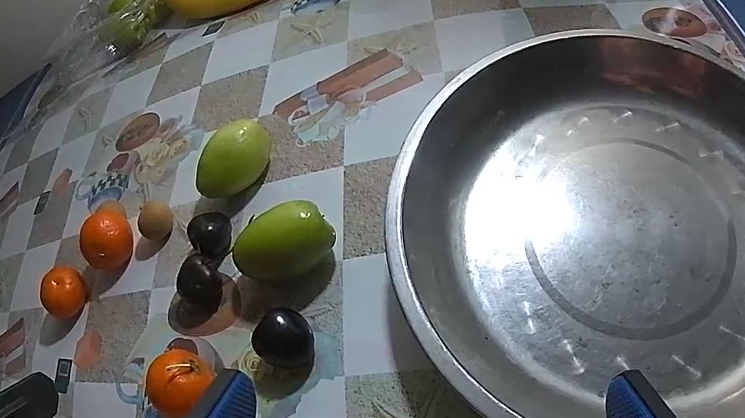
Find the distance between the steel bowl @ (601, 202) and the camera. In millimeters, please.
about 224 mm

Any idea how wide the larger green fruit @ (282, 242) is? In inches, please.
about 1.4 in

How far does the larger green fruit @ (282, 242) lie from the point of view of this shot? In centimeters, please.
about 21.2 cm

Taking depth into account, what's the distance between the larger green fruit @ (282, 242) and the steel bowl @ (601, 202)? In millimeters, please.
about 161 mm

